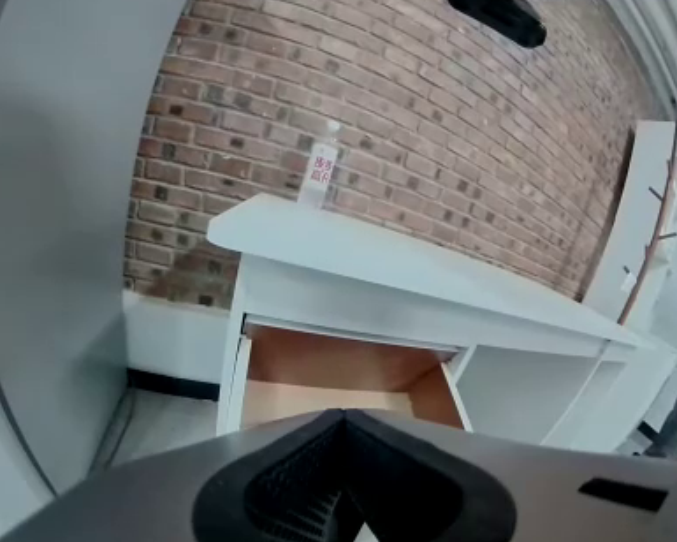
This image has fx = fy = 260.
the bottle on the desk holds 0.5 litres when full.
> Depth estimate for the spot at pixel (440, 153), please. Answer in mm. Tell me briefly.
805 mm from the camera.
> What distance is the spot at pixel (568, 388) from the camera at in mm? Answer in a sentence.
I'd say 555 mm.
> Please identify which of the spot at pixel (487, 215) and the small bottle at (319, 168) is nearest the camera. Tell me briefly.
The small bottle at (319, 168), by the look of it.
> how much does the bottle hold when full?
0.5 litres
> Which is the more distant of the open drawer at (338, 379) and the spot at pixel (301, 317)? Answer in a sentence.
The open drawer at (338, 379) is further.
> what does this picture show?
it's a tilted gripper-camera view of a white desk with its drawer pulled open and a labelled bottle on top, against a brick wall.
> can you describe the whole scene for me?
a dark gripper points toward a white desk with an open, empty-looking wooden drawer. a clear bottle with a white and red label stands on the desk, in front of a brick wall. there's a plain pale surface on the left and a brown branch-like thing over on the right.
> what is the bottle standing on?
it's on top of the white desk.
